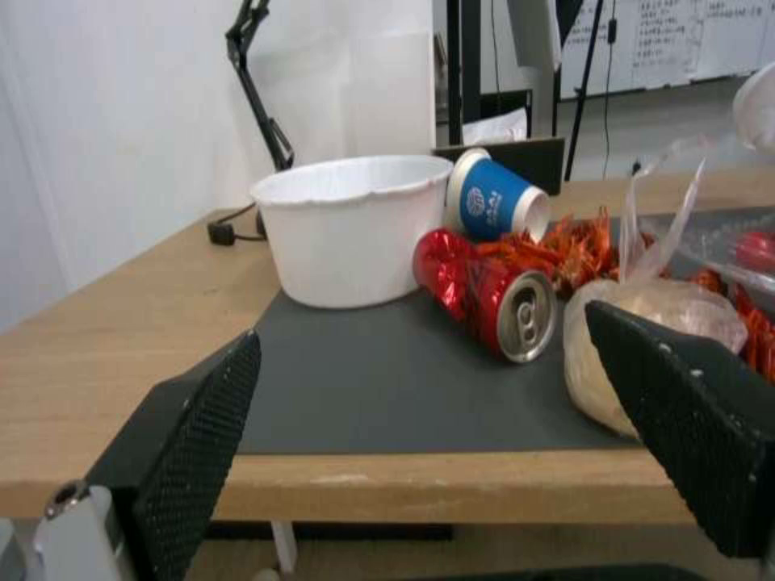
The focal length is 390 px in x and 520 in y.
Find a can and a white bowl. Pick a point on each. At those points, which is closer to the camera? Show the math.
Can: pixel (504, 303), depth ≈ 27.7 cm
White bowl: pixel (345, 220), depth ≈ 35.3 cm
Comparison: 27.7 < 35.3
Closer to the camera: can
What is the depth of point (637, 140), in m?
2.612
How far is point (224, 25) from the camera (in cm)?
77.7
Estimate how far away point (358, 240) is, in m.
0.362
